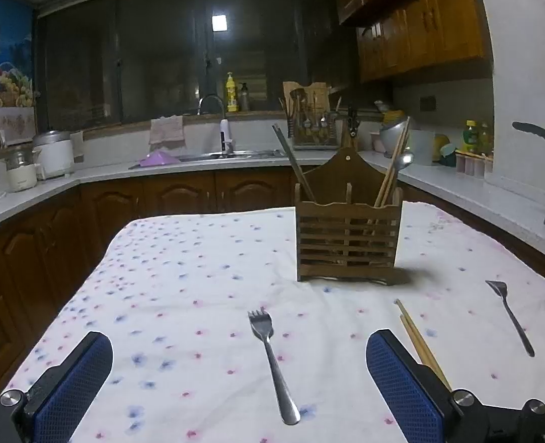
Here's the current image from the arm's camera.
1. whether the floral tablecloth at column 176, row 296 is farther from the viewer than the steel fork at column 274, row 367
Yes
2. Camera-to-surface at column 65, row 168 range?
Roughly 1.48 metres
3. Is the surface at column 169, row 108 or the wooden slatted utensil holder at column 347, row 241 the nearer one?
The wooden slatted utensil holder at column 347, row 241
